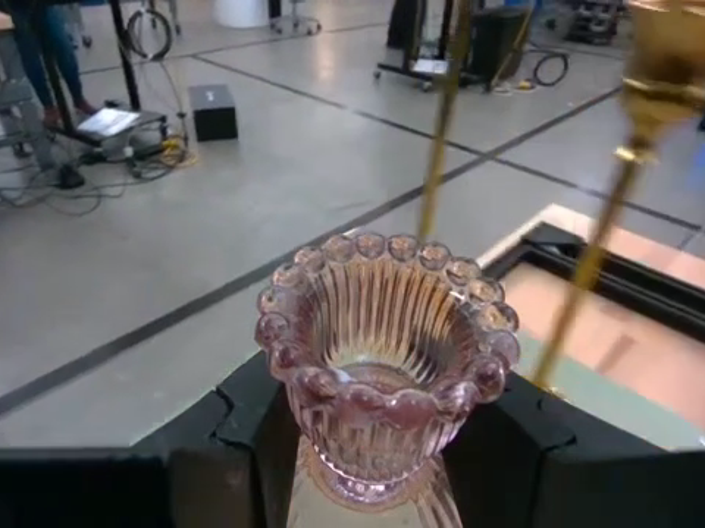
What's the distance to the spot at (166, 225) from the camera position?
[A] 223 centimetres [B] 321 centimetres [C] 107 centimetres [D] 154 centimetres
Answer: [A]
how much farther is the spot at (376, 44) compared to the spot at (507, 341)
[A] 296 centimetres [B] 860 centimetres [C] 1466 centimetres [D] 504 centimetres
Answer: [D]
Which one is deeper in the image, the spot at (353, 258) or the spot at (116, 377)?
[A] the spot at (353, 258) [B] the spot at (116, 377)
Answer: [B]
Could you estimate how far the spot at (309, 244) is from the camera?
[A] 216 centimetres [B] 132 centimetres [C] 81 centimetres [D] 49 centimetres
Answer: [A]
Guess how far the spot at (473, 220) is from the lens.
[A] 485 centimetres [B] 242 centimetres
Answer: [B]
